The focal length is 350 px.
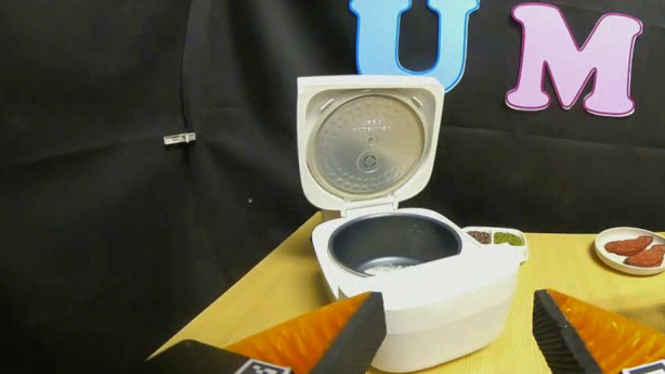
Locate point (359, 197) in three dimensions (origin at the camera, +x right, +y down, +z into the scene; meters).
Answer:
(0.046, 0.021, 0.605)

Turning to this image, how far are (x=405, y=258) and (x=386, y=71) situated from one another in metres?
0.512

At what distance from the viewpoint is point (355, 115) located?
1.709ft

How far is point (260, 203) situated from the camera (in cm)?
104.9

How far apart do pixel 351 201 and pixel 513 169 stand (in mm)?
446

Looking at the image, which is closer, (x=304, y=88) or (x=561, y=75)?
(x=304, y=88)

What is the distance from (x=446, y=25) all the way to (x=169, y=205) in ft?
3.094

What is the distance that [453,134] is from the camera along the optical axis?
2.604ft

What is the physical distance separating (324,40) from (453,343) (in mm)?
810

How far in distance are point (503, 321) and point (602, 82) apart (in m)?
0.659

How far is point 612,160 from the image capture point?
63.0 cm

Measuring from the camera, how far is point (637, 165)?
60.3 centimetres

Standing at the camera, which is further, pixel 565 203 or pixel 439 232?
pixel 565 203

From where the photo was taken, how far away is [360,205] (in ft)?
1.998

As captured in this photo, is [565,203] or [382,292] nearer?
[382,292]

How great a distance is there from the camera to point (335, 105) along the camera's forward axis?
50.4cm

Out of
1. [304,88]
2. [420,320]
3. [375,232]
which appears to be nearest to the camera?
[420,320]

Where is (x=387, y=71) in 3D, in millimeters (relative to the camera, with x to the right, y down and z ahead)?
(125, -323, 804)

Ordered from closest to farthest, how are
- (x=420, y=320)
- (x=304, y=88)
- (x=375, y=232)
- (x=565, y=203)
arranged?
1. (x=420, y=320)
2. (x=304, y=88)
3. (x=375, y=232)
4. (x=565, y=203)

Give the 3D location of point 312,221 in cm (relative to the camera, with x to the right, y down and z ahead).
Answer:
(-5.7, 10.6, 94.0)

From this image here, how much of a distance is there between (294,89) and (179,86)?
365 mm

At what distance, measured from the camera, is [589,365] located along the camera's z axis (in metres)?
0.072

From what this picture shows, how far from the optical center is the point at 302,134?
20.49 inches
